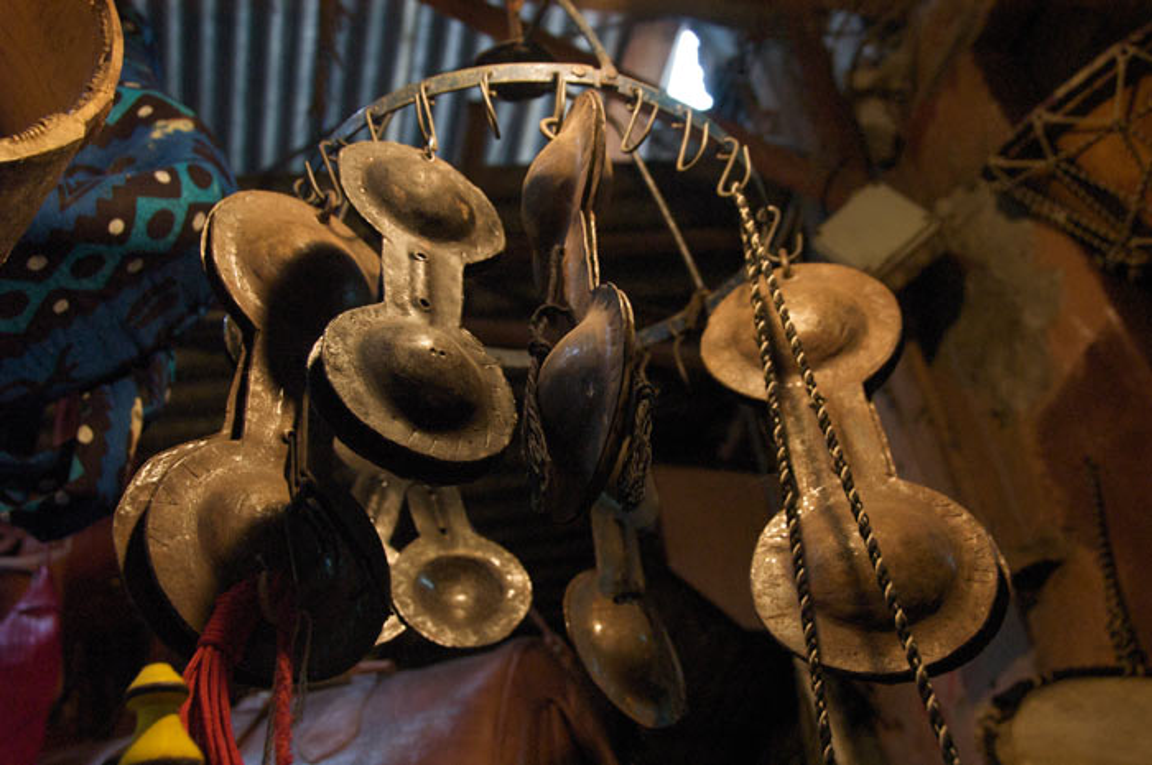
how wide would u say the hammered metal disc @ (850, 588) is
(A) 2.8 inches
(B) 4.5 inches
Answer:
B
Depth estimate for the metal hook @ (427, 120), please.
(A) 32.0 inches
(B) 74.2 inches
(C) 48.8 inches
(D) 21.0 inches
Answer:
D
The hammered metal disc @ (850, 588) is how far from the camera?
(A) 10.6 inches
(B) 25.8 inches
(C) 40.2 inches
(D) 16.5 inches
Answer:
D
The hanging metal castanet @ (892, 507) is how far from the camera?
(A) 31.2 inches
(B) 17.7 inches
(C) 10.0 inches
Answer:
B
